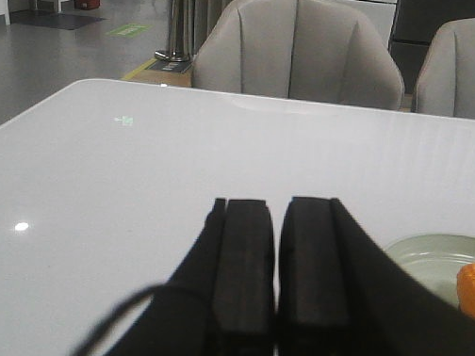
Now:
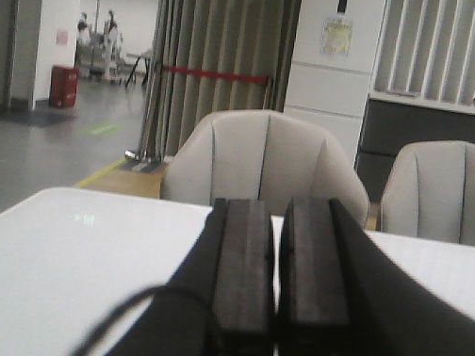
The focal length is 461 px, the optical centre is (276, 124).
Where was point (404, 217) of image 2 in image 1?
[440, 97]
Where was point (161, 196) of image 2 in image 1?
[192, 86]
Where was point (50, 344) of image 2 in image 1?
[98, 215]
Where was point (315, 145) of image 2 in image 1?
[347, 27]
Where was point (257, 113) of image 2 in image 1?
out of view
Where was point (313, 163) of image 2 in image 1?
[345, 47]
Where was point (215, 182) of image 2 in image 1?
[245, 72]
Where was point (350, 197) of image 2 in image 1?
[384, 81]
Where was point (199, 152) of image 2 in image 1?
[227, 40]
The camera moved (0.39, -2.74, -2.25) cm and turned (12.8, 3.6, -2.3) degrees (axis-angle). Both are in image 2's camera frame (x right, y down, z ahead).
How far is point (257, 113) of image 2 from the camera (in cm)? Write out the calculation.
Same point in image 1: out of view, so can't triangulate
Depth ~ 121.3 cm
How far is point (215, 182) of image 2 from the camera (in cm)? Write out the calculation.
Same point in image 1: (245, 72)
Lens distortion: small
Without the rotation = (245, 72) rotated by (-12.8, -3.6, 2.3) degrees = (216, 174)
Parallax in y = 174 - 182 = -8 px, too small to triangulate
Depth ~ 112.6 cm
